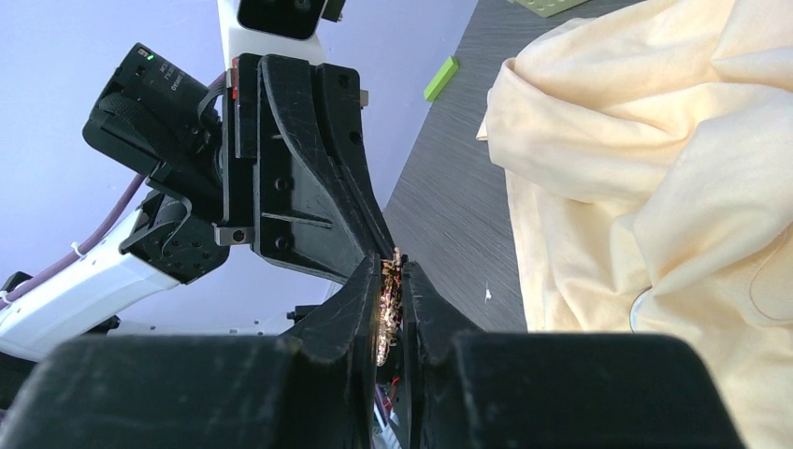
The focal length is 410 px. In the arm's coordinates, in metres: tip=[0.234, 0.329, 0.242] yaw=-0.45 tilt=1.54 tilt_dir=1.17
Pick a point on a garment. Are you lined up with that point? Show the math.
Garment: at (637, 130)
Going straight down, the gripper lands at: (700, 369)
Error right in the image ≈ 0.043 m (measured in the arm's xy plane; from this camera angle, the point appears left of the landing spot)
Error up in the image ≈ 0.147 m
Image right, in the arm's axes = (cos(yaw), sin(yaw)) = (cos(-0.45), sin(-0.45)) = (0.900, -0.435)
Image up, in the arm's axes = (-sin(yaw), cos(yaw)) = (0.435, 0.900)
Move = error right × image right + error up × image up = 0.043 × (0.900, -0.435) + 0.147 × (0.435, 0.900) = (0.103, 0.114) m
Target = tip + move = (0.234, 0.329) + (0.103, 0.114) = (0.337, 0.443) m
Length of the move = √(0.103² + 0.114²) = 0.154 m
Lined up (within 0.02 m)? 0.154 ≥ 0.02, so no
